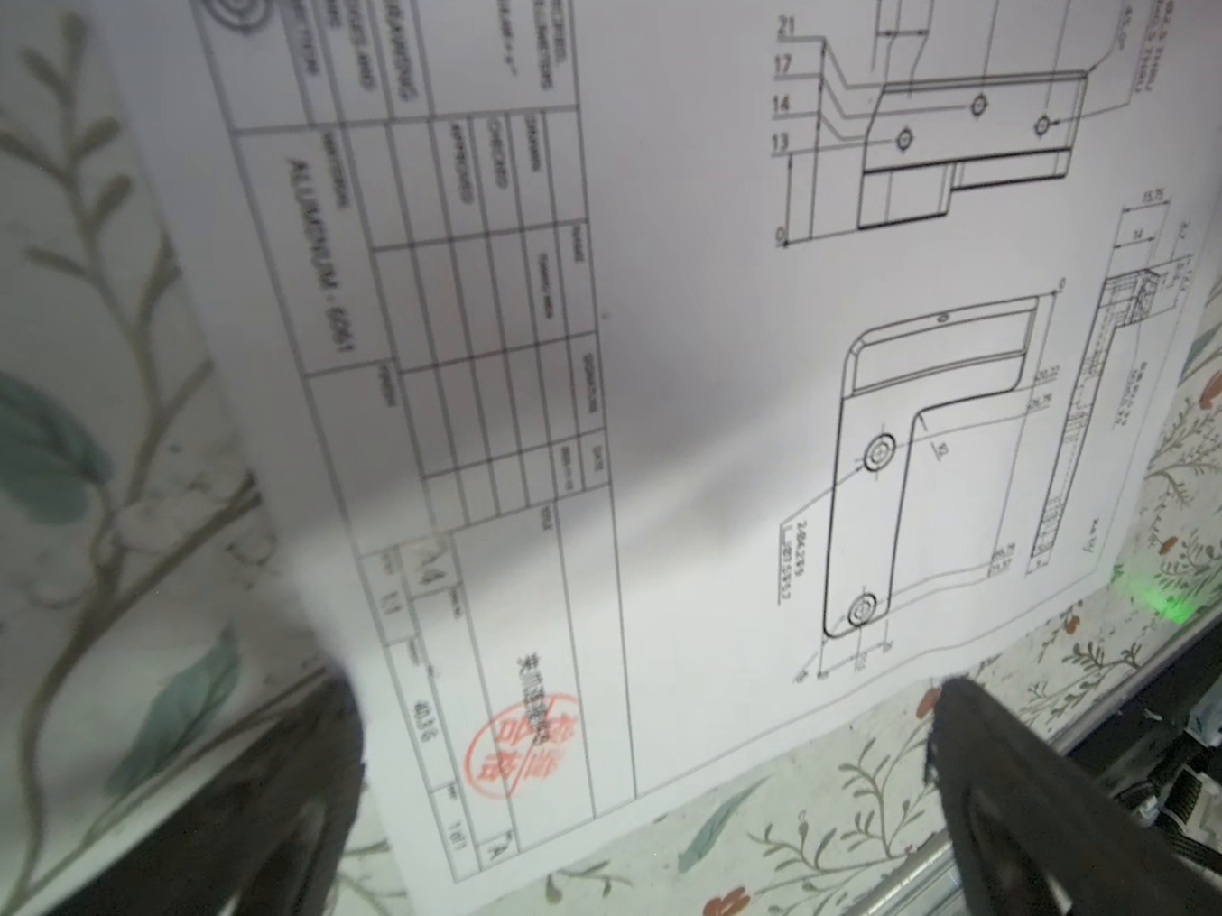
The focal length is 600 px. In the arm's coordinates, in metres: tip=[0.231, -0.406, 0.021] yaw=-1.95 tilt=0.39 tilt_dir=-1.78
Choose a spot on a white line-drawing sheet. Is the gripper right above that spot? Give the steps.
White line-drawing sheet: pixel (678, 477)
Spot straight below the gripper: (605, 620)
Offset right in the picture ~ 0.014 m
Offset up in the picture ~ 0.026 m
Picture right, in the arm's axes = (cos(yaw), sin(yaw)) = (cos(-1.95), sin(-1.95)) = (-0.370, -0.929)
Picture up, in the arm's axes = (-sin(yaw), cos(yaw)) = (0.929, -0.370)
Move = offset right * picture right + offset up * picture up = 0.014 * (-0.370, -0.929) + 0.026 * (0.929, -0.370) = (0.019, -0.023) m
New position = tip + move = (0.231, -0.406) + (0.019, -0.023) = (0.250, -0.429) m
Distance to move = sqrt(0.019**2 + (-0.023)**2) = 0.030 m
Lined up (within 0.02 m)? 0.030 >= 0.02, so no
